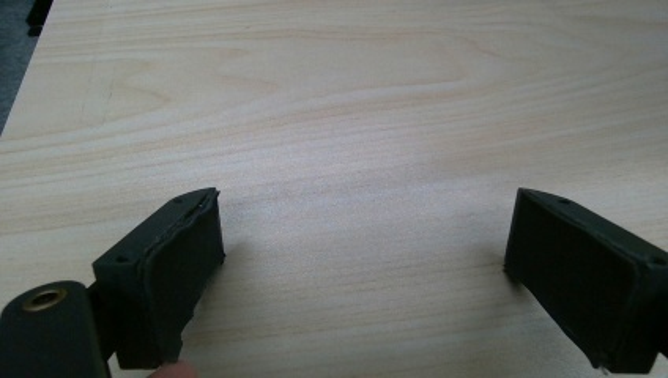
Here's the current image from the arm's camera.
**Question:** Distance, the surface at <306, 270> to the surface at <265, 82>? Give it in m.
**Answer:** 0.077

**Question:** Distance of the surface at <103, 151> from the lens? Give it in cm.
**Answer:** 12.1

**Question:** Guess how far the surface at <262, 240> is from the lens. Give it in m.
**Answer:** 0.105

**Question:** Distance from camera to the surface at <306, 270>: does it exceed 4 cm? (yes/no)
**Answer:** Yes

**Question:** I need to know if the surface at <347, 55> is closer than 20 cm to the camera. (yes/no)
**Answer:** Yes

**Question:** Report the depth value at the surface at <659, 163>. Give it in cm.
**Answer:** 11.7

